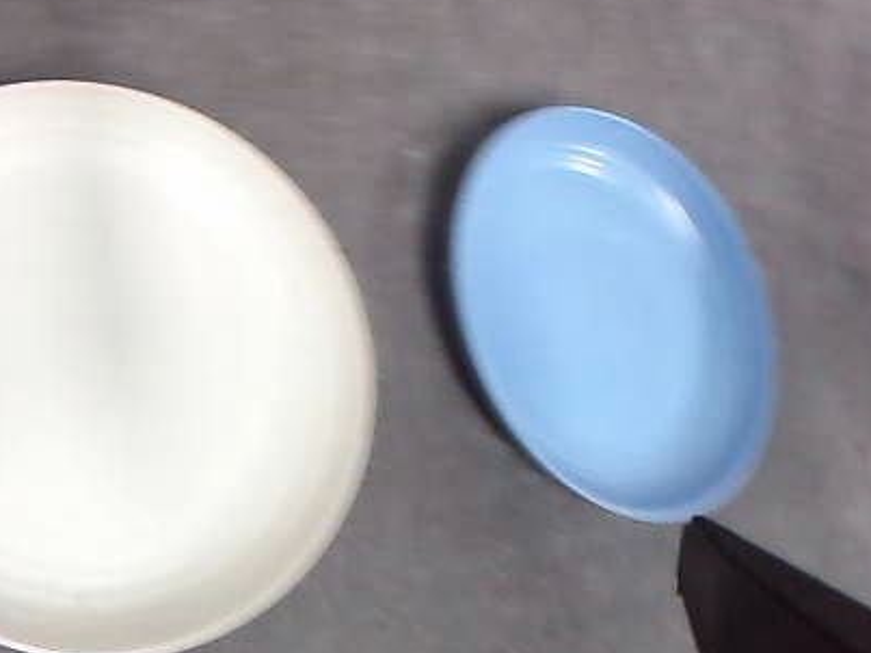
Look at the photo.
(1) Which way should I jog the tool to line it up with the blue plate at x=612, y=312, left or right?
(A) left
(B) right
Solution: (B)
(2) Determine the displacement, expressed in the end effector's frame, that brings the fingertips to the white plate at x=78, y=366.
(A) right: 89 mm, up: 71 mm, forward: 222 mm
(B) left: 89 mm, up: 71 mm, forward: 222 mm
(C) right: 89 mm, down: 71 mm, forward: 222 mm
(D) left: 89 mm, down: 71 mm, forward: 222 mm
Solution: (D)
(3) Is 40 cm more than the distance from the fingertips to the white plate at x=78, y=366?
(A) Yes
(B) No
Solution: (A)
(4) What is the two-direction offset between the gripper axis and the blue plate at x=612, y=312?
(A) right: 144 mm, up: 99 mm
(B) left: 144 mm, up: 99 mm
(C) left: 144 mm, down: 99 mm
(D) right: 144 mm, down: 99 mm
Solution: (D)
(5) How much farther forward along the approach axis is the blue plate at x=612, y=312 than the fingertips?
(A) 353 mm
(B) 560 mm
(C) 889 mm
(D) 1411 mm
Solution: (A)
